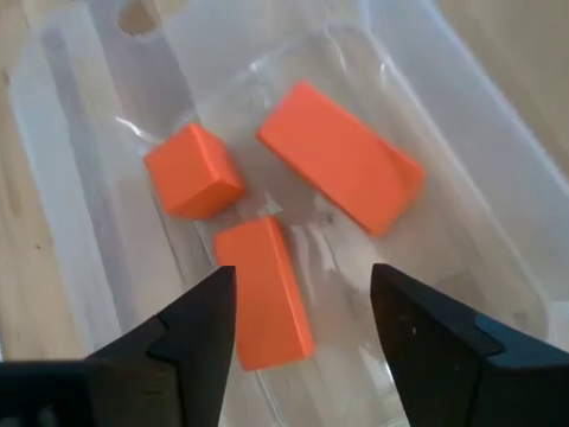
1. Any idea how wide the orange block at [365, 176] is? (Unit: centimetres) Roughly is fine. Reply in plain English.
To fit around the orange block at [365, 176], the fingers should spread 3 cm.
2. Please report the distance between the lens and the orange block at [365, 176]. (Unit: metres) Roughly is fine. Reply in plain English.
The camera is separated from the orange block at [365, 176] by 0.14 m.
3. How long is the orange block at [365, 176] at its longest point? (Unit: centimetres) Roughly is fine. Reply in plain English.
The physical length of the orange block at [365, 176] comes to roughly 6 cm.
